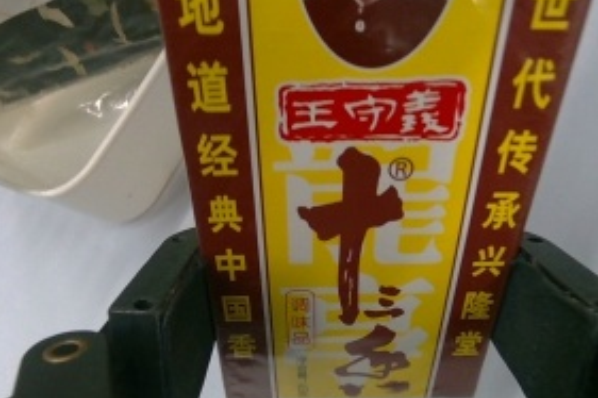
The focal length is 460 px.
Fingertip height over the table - 66 mm.
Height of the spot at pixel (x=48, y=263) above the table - 0 mm.
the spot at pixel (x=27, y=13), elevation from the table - 73 mm.
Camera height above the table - 173 mm.
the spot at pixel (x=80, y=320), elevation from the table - 0 mm.
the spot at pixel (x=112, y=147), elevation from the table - 48 mm.
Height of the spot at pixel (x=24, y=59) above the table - 56 mm.
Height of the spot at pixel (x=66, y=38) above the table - 55 mm.
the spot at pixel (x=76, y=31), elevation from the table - 56 mm.
